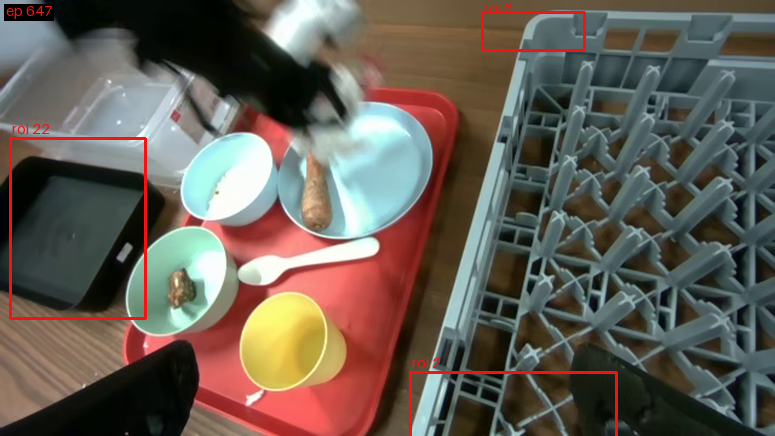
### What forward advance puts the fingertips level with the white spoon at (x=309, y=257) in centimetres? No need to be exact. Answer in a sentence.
The gripper's remaining advance to be level with the white spoon at (x=309, y=257) is 29 centimetres.

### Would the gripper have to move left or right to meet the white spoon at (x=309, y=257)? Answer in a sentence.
To line up with the white spoon at (x=309, y=257), the gripper must shift left.

